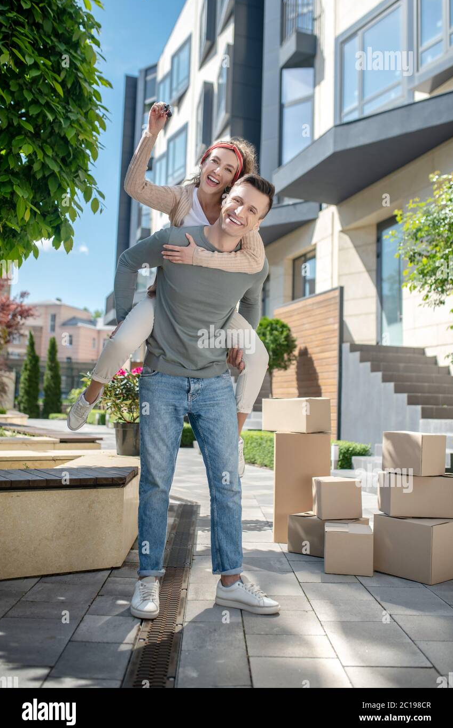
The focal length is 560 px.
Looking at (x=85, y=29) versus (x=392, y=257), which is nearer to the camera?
(x=85, y=29)

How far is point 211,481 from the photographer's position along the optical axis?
8.78 ft

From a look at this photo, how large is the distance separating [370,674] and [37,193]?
346cm

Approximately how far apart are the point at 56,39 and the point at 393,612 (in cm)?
412

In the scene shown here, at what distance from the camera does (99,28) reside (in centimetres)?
414

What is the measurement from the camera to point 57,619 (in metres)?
2.46

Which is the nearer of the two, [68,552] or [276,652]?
[276,652]

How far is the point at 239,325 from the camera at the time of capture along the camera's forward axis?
274 centimetres

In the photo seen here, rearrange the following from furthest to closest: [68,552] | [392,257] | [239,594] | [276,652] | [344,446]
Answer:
1. [392,257]
2. [344,446]
3. [68,552]
4. [239,594]
5. [276,652]

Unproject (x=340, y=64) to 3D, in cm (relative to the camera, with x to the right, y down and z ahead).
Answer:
(254, -670, 1248)

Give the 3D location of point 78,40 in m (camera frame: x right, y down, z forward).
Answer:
(-1.04, -2.28, 3.93)

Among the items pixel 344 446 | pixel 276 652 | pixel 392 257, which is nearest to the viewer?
pixel 276 652

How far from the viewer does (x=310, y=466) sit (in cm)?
405

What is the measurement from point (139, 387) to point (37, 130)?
2.16 m

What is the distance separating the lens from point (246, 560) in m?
3.59

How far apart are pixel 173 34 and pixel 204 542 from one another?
2703 centimetres

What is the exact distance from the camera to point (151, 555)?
2609 millimetres

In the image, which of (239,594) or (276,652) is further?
(239,594)

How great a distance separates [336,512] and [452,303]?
6.21m

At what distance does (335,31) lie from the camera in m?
12.7

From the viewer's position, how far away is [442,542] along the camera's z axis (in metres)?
3.26

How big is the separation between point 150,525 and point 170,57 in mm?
26884

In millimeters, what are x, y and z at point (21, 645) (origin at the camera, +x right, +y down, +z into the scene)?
(-799, 1096, 2165)
